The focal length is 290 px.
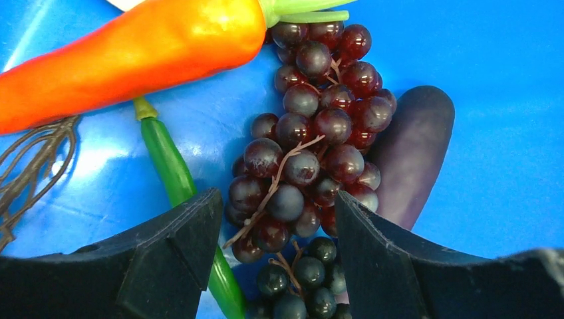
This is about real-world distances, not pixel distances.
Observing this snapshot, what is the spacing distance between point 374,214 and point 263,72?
0.120m

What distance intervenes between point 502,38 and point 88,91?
210mm

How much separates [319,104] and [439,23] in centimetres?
8.4

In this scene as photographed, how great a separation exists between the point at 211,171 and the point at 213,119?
31 mm

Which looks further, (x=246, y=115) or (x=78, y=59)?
(x=246, y=115)

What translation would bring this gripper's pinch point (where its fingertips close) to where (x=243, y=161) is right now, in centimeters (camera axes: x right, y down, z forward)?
(-1.8, -1.7, 0.3)

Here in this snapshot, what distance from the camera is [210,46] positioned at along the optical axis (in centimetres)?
12.3

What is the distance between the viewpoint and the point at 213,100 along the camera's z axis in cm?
17.3

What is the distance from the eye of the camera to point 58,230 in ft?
0.475

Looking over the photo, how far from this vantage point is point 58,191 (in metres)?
0.144

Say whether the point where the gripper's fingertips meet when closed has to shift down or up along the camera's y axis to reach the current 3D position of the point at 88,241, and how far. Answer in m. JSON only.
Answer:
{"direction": "down", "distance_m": 0.025}

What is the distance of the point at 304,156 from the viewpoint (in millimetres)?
149

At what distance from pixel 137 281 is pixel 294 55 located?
0.143 meters

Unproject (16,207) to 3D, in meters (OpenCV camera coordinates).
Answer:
(-0.125, 0.021, 0.133)

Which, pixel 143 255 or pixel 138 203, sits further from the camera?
pixel 138 203

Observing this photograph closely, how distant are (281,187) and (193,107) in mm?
71

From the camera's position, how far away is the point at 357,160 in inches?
5.90

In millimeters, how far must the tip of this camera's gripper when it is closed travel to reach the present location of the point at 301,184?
14

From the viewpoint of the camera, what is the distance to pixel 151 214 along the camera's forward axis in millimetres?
161

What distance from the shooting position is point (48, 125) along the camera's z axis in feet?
0.443

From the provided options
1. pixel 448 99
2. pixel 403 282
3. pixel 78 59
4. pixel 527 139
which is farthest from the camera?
pixel 448 99

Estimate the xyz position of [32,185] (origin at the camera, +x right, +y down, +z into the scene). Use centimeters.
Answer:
(-11.8, 1.1, 13.3)

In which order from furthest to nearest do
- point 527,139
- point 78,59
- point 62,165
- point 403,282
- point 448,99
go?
point 448,99
point 527,139
point 62,165
point 78,59
point 403,282

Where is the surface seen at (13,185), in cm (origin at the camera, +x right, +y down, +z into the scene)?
(-12.1, 1.0, 12.7)

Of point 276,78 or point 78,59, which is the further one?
point 276,78

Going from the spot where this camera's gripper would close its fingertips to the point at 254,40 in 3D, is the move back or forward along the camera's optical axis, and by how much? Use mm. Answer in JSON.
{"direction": "back", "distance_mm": 21}

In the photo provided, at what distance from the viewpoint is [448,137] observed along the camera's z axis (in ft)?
0.651
